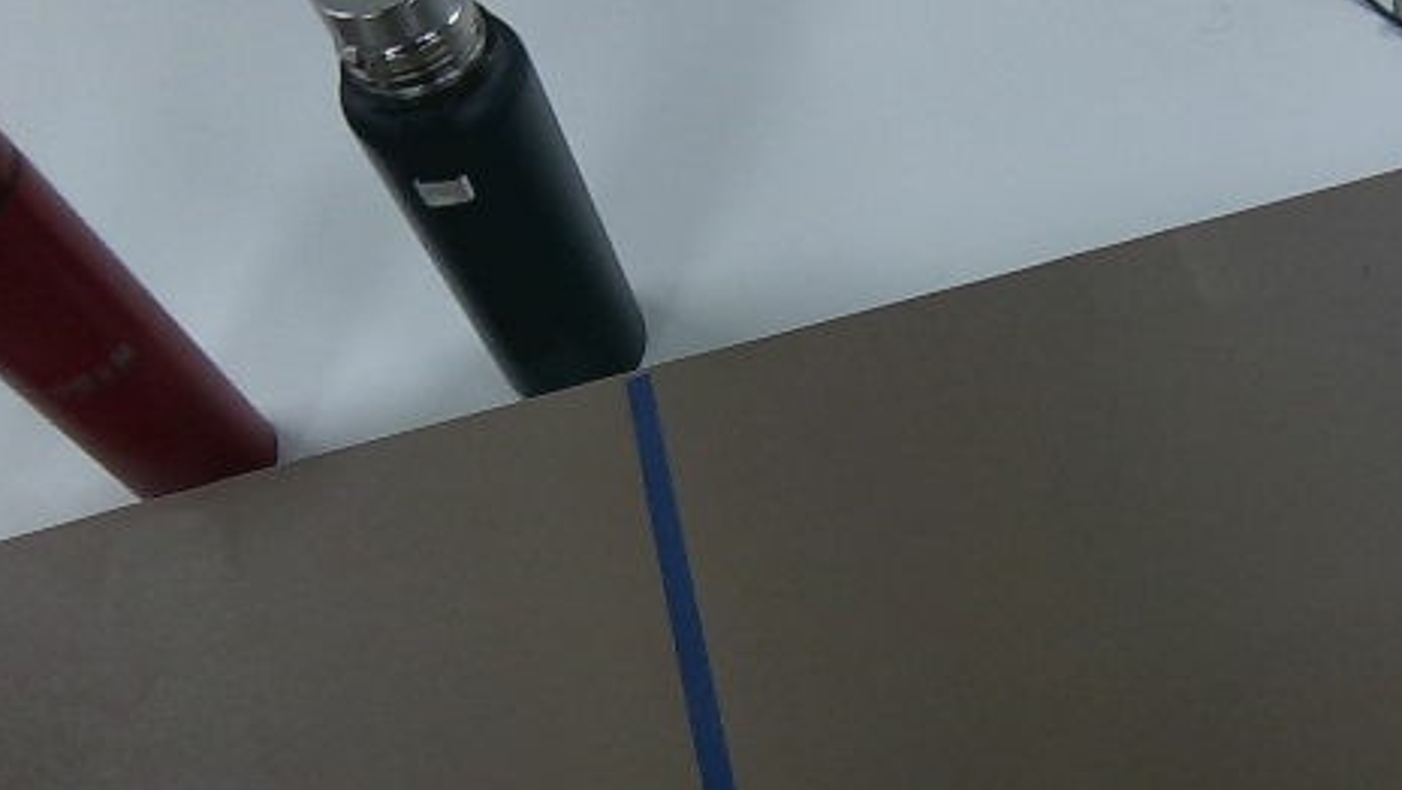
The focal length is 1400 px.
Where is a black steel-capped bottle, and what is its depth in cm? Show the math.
Pixel: (477, 173)
Edges: (394, 198), (556, 117)
Size in pixels = √((556 - 394)² + (198 - 117)²) = 181 px
Actual size ≈ 6.0 cm
Distance = focal length × actual size / size in pixels = 1400 × 6.0 / 181 = 46.4 cm
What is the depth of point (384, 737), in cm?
43.9
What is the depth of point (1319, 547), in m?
0.426
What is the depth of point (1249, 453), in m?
0.444
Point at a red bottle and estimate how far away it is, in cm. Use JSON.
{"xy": [52, 336], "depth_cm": 45.2}
